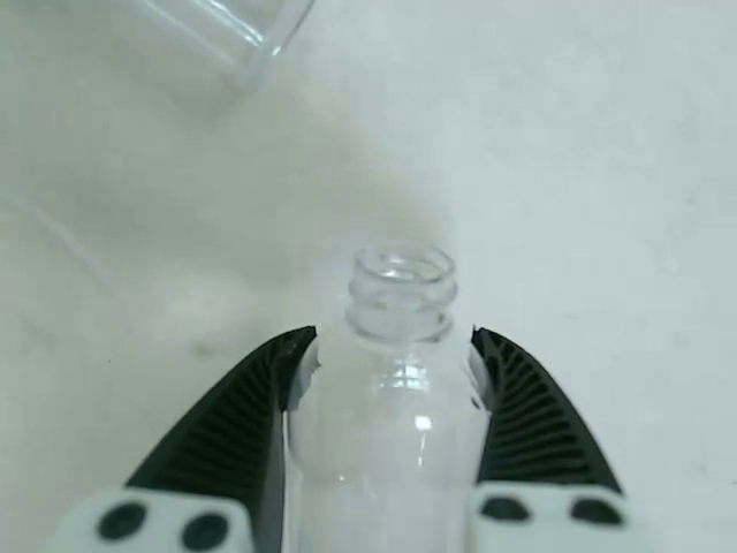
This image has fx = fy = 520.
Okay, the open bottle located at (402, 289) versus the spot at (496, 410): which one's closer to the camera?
the spot at (496, 410)
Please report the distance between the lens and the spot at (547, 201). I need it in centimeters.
~12.9 centimeters
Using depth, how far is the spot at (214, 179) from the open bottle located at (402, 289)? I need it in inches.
~2.1 inches
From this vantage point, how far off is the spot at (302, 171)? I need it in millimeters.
~124 millimeters
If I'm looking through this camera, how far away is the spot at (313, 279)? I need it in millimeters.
~135 millimeters
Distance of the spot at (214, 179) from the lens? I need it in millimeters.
~124 millimeters
